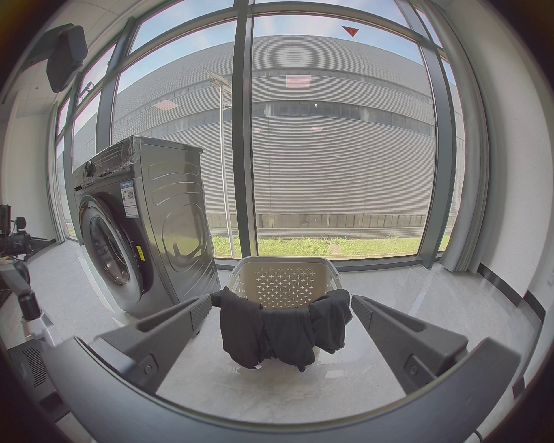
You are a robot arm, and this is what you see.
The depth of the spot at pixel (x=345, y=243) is 1.057 m.
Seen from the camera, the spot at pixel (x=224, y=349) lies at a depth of 0.416 m.
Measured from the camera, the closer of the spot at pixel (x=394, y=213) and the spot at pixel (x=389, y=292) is the spot at pixel (x=389, y=292).
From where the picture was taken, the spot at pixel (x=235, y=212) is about 1.008 m away.
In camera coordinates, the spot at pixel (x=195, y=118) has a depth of 0.816 m.
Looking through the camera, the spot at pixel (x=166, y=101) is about 0.764 m away.
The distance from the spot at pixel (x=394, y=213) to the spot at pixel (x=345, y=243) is 0.445 m.
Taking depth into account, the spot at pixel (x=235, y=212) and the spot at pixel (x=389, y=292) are 1.163 m apart.
